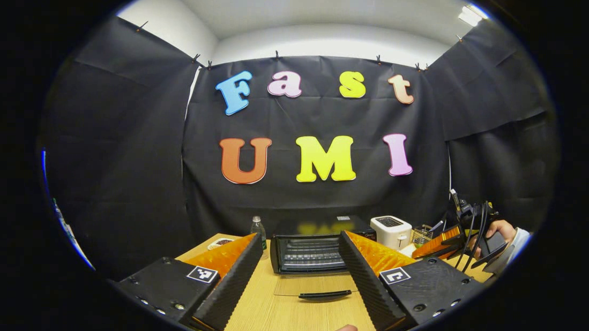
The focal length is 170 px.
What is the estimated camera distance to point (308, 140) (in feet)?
3.046

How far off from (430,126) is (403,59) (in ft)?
2.775

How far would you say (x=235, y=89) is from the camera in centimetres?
97.3

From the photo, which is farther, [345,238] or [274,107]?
[274,107]

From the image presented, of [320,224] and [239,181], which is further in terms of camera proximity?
[239,181]

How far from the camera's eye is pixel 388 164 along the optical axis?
0.860 meters

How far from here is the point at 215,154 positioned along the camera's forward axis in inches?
35.98

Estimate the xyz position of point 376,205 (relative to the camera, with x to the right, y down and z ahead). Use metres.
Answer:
(0.445, 0.255, 0.837)

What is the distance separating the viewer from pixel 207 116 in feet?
3.080

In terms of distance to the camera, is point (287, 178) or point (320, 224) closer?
point (320, 224)

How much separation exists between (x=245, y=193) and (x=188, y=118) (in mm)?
639

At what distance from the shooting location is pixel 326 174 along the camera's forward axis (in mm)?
894

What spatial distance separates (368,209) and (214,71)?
146.5 cm

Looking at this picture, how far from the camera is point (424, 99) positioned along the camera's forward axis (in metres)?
0.867

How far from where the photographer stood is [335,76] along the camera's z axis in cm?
97.7

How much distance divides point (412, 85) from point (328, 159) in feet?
3.056

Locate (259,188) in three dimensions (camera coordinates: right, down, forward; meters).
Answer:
(-0.189, 0.141, 0.889)

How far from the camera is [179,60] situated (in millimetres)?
723

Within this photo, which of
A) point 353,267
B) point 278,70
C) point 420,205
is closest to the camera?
point 353,267

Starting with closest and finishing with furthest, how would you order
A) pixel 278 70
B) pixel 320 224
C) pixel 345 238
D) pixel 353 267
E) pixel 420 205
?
pixel 353 267 → pixel 345 238 → pixel 320 224 → pixel 420 205 → pixel 278 70

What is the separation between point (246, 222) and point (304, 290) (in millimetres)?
576

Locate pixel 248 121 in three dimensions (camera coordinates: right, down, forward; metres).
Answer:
(-0.271, -0.289, 0.954)

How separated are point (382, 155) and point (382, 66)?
83.6cm
